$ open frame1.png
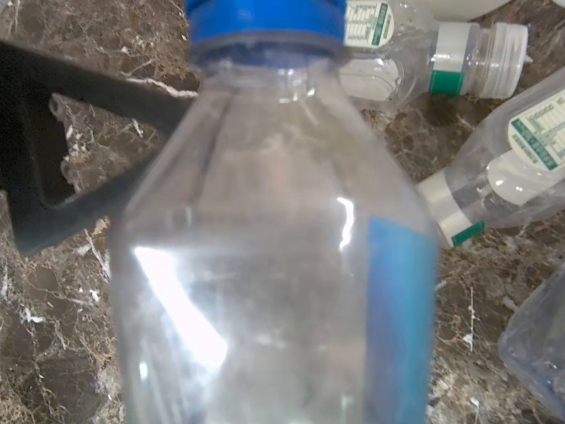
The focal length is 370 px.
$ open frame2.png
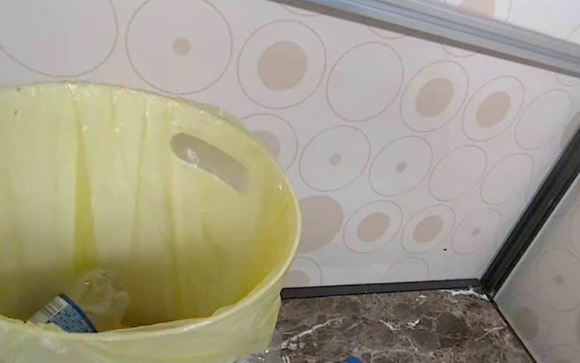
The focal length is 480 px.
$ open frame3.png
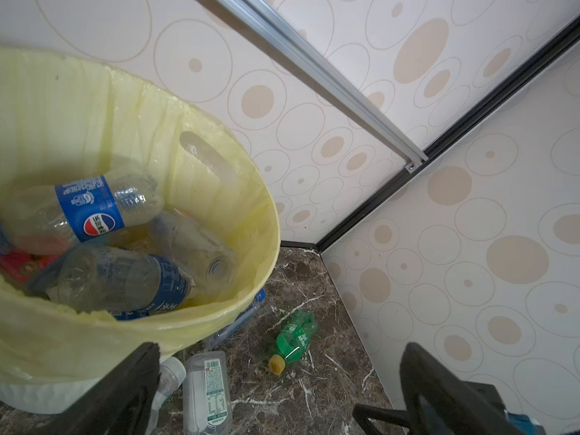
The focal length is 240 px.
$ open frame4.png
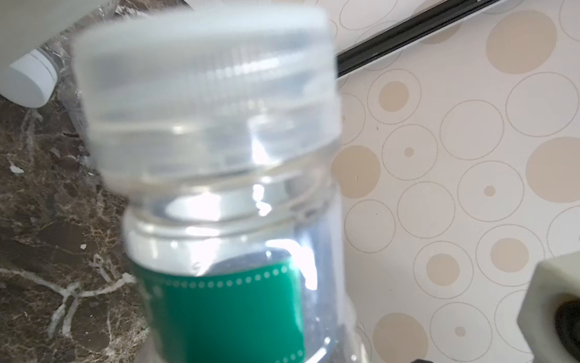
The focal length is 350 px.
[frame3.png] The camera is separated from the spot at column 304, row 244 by 89.3 cm.
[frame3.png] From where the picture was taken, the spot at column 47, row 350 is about 11.8 cm away.
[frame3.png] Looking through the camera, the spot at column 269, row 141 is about 49.1 cm away.
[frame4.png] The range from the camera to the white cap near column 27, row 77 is 19.8 cm.
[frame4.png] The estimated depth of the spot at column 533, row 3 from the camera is 66.0 cm.
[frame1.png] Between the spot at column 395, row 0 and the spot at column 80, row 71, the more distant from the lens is the spot at column 395, row 0.
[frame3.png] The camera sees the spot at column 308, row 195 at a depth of 69.0 cm.
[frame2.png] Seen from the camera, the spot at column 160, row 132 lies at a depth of 47.8 cm.
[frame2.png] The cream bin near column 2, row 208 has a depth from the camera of 44.5 cm.
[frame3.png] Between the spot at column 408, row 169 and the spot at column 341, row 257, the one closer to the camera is the spot at column 408, row 169.
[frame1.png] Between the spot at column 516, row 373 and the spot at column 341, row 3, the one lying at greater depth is the spot at column 516, row 373.
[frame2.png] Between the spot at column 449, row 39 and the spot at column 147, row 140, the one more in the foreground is the spot at column 147, row 140.
